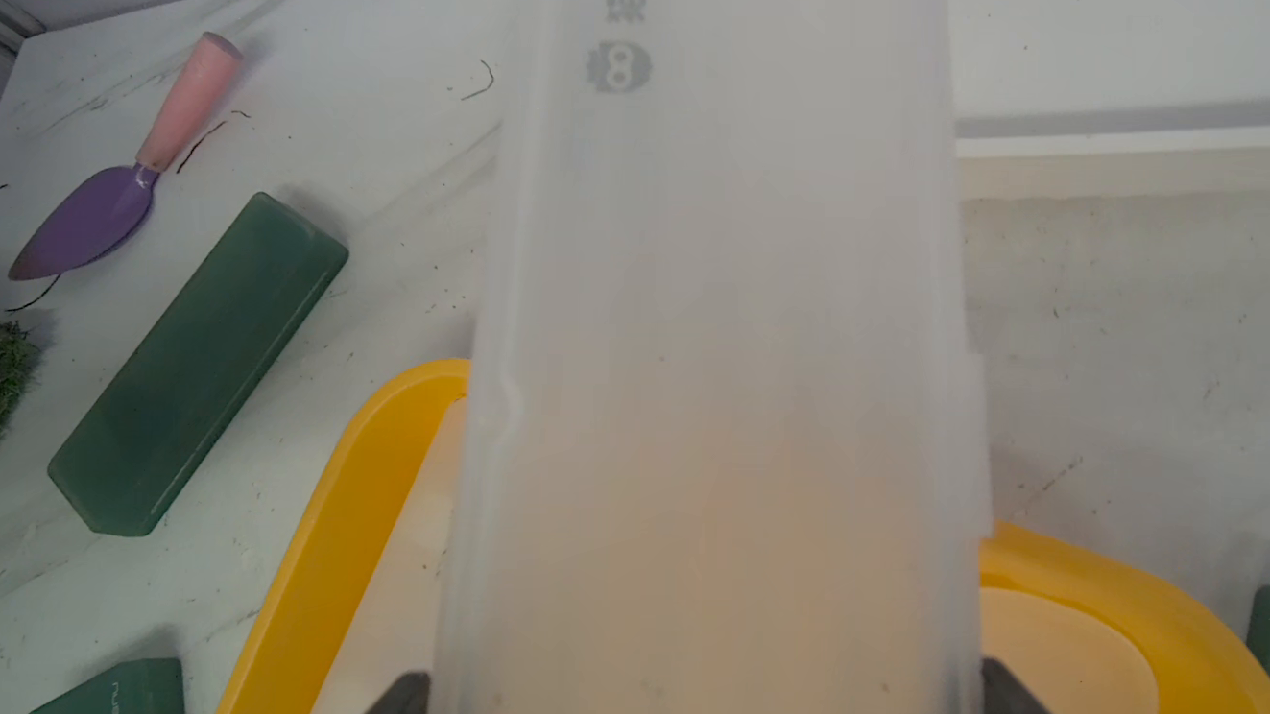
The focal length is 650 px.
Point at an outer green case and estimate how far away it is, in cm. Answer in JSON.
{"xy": [141, 440], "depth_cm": 36.9}
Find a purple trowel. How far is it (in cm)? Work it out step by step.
Location: (103, 212)
Edges: (46, 277), (238, 51)
Apparent size = sqrt((238 - 46)^2 + (277 - 51)^2) = 297 px
Real size: about 19.8 cm
Distance from the camera = focal length * real size / apparent size = 650 * 19.8 / 297 = 43.3 cm
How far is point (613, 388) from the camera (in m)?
0.10
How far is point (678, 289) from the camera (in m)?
0.10
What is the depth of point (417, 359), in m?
0.37
